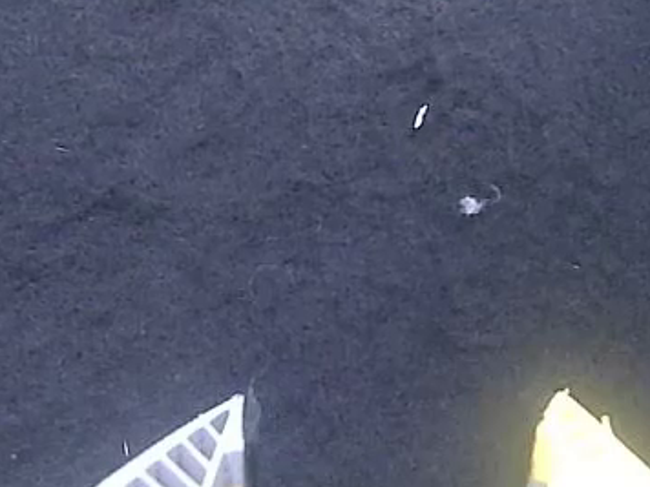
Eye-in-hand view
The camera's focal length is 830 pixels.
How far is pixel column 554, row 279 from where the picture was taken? 8.8 inches
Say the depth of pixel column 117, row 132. 7.8 inches
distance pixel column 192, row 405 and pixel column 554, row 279 4.1 inches
